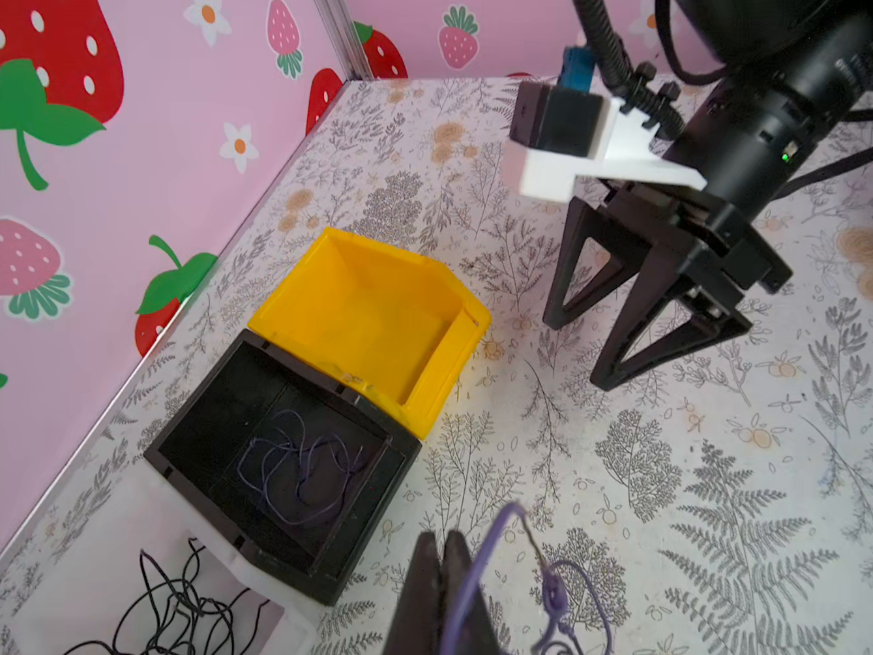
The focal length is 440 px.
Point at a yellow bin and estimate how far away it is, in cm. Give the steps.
Position in the image: (372, 312)
Edges: (297, 264), (461, 371)
Apparent size = sqrt((461 - 297)^2 + (371 - 264)^2) = 196 px
True size ≈ 18.2 cm
Depth = focal length * true size / apparent size = 440 * 18.2 / 196 = 40.9 cm
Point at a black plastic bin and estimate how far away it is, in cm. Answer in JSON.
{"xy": [259, 383], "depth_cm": 40.3}
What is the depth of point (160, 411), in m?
0.465
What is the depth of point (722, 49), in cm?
19.4
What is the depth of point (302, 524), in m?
0.357
